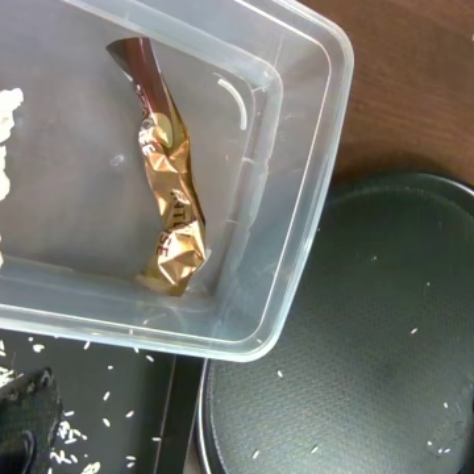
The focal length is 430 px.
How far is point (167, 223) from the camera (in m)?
0.281
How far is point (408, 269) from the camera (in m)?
0.388
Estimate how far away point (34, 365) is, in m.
0.278
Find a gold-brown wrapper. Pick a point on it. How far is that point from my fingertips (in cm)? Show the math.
Where the fingertips would meet: at (266, 389), depth ≈ 9.5 cm
Gold-brown wrapper: at (178, 258), depth ≈ 27.7 cm
Ahead = object depth - fingertip depth = 27.7 - 9.5 = 18.2 cm
Right of the fingertips ≈ -5.9 cm
Down from the fingertips ≈ -2.0 cm
Distance = √(ahead² + right² + down²) = √(18.2² + (-5.9)² + (-2.0)²) = 19.2 cm
